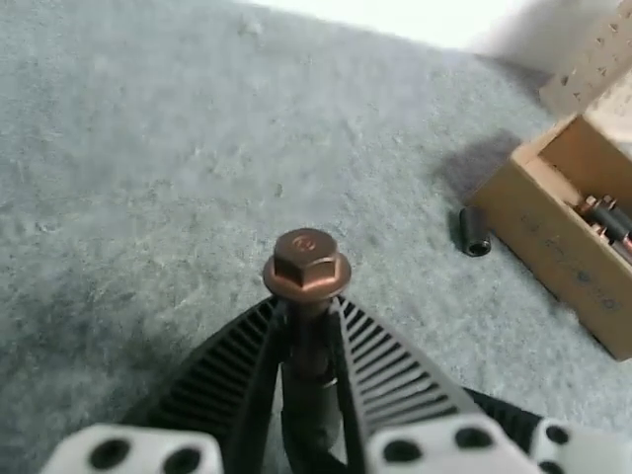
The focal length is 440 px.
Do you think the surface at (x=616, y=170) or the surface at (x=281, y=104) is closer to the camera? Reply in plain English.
Of the surface at (x=616, y=170) and the surface at (x=281, y=104), the lower depth value goes to the surface at (x=281, y=104).
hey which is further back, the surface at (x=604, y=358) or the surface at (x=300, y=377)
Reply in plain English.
Between the surface at (x=300, y=377) and the surface at (x=604, y=358), the one that lies farther from the camera is the surface at (x=604, y=358).
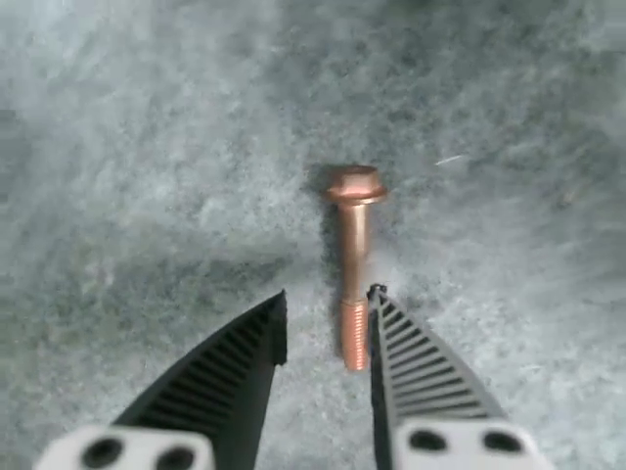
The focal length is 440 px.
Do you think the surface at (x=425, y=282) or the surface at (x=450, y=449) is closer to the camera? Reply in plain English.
Of the surface at (x=425, y=282) and the surface at (x=450, y=449), the lower depth value goes to the surface at (x=450, y=449).
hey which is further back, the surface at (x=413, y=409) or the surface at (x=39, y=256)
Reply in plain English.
Between the surface at (x=39, y=256) and the surface at (x=413, y=409), the one that lies farther from the camera is the surface at (x=39, y=256).
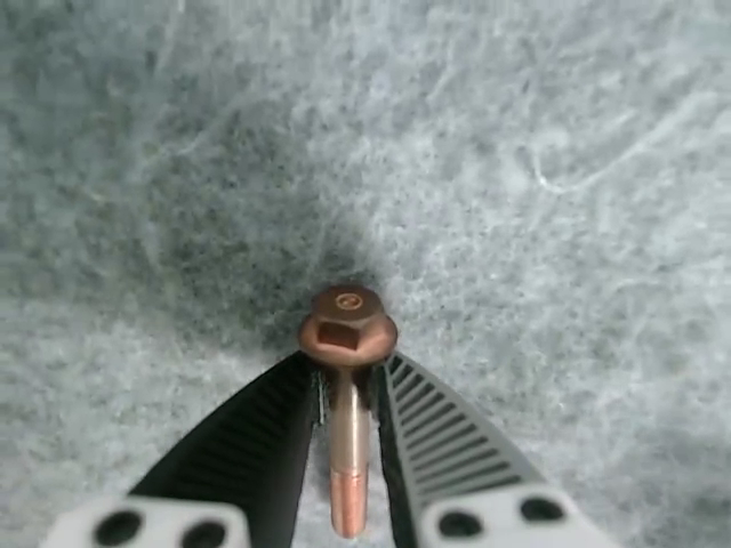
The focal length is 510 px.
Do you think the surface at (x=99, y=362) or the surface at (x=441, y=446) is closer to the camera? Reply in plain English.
Of the surface at (x=99, y=362) and the surface at (x=441, y=446), the lower depth value goes to the surface at (x=441, y=446).
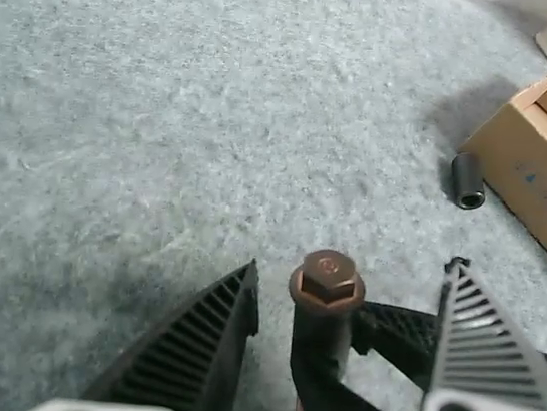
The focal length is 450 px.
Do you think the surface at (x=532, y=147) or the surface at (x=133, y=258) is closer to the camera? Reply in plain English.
Of the surface at (x=532, y=147) and the surface at (x=133, y=258), the lower depth value goes to the surface at (x=133, y=258).
